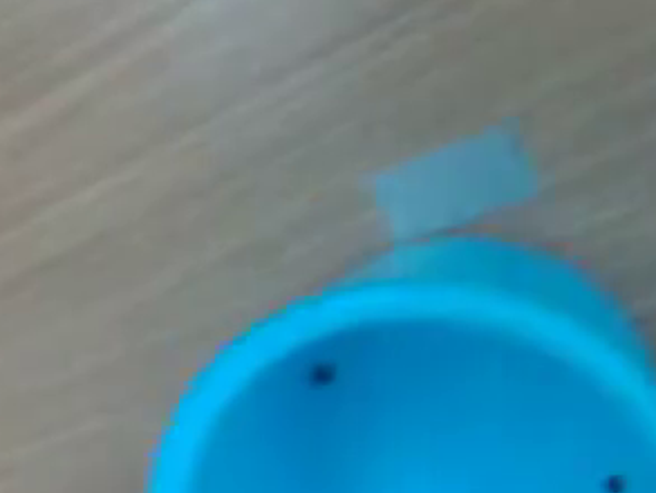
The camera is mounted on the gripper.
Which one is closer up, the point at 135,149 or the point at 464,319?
the point at 464,319

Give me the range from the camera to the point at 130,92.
29.5 centimetres

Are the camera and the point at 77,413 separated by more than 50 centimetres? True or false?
false

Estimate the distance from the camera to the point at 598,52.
27.3 centimetres

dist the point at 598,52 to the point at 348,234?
6.4 centimetres

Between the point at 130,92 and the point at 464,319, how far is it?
11.0 centimetres

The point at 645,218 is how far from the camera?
27.9 centimetres

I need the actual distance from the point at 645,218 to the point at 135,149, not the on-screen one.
10.9 centimetres

